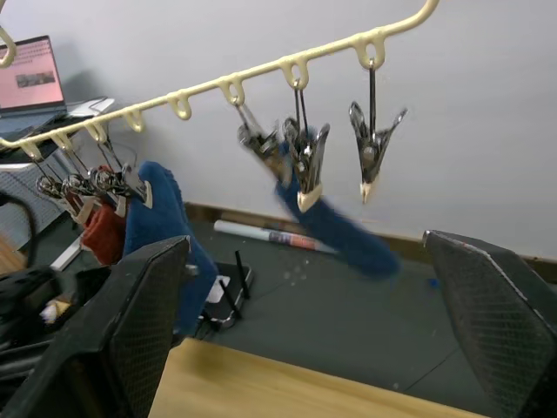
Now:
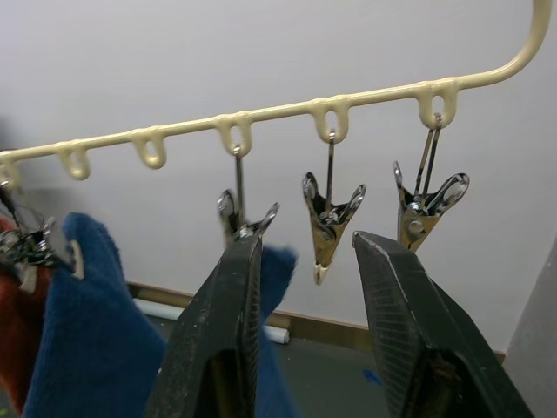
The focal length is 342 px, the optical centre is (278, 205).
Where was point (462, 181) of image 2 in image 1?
moved
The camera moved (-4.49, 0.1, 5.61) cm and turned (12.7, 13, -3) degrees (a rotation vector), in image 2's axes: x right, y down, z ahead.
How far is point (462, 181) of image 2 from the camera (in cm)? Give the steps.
Match in image 1: it moved, so can't triangulate
Depth by eye ≈ 20.2 cm
